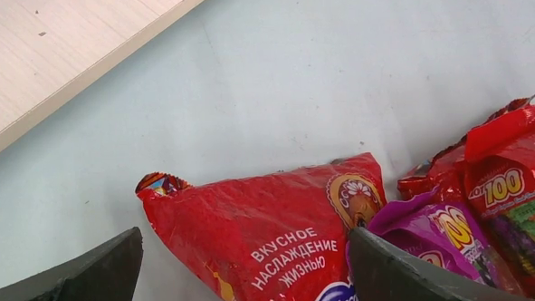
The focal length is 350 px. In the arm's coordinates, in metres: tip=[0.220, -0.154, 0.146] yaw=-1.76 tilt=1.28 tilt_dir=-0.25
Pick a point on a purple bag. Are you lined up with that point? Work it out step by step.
Purple bag: pixel (441, 234)
Where the gripper would land if lowered straight down: (230, 257)
Error right in the image ≈ 0.122 m
Error up in the image ≈ 0.016 m
Image right, in the arm's axes = (cos(yaw), sin(yaw)) = (cos(-1.76), sin(-1.76)) = (-0.188, -0.982)
Image up, in the arm's axes = (-sin(yaw), cos(yaw)) = (0.982, -0.188)
Move = error right × image right + error up × image up = 0.122 × (-0.188, -0.982) + 0.016 × (0.982, -0.188) = (-0.007, -0.123) m
Goal = tip + move = (0.220, -0.154) + (-0.007, -0.123) = (0.213, -0.277) m
Length of the move = √((-0.007)² + (-0.123)²) = 0.123 m
Lined up (within 0.02 m)? 0.123 ≥ 0.02, so no
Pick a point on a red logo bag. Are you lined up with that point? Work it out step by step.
Red logo bag: pixel (262, 238)
Where the gripper would land if lowered straight down: (230, 257)
Error right in the image ≈ 0.020 m
Error up in the image ≈ 0.014 m
Image right, in the arm's axes = (cos(yaw), sin(yaw)) = (cos(-1.76), sin(-1.76)) = (-0.188, -0.982)
Image up, in the arm's axes = (-sin(yaw), cos(yaw)) = (0.982, -0.188)
Move = error right × image right + error up × image up = 0.020 × (-0.188, -0.982) + 0.014 × (0.982, -0.188) = (0.010, -0.022) m
Goal = tip + move = (0.220, -0.154) + (0.010, -0.022) = (0.230, -0.176) m
Length of the move = √(0.010² + (-0.022)²) = 0.024 m
Lined up (within 0.02 m)? 0.024 ≥ 0.02, so no
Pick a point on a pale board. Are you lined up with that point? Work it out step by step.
Pale board: pixel (39, 36)
Where the gripper would land if lowered straight down: (230, 257)
Error right in the image ≈ -0.129 m
Error up in the image ≈ 0.151 m
Image right, in the arm's axes = (cos(yaw), sin(yaw)) = (cos(-1.76), sin(-1.76)) = (-0.188, -0.982)
Image up, in the arm's axes = (-sin(yaw), cos(yaw)) = (0.982, -0.188)
Move = error right × image right + error up × image up = -0.129 × (-0.188, -0.982) + 0.151 × (0.982, -0.188) = (0.173, 0.098) m
Goal = tip + move = (0.220, -0.154) + (0.173, 0.098) = (0.393, -0.056) m
Length of the move = √(0.173² + 0.098²) = 0.199 m
Lined up (within 0.02 m)? 0.199 ≥ 0.02, so no
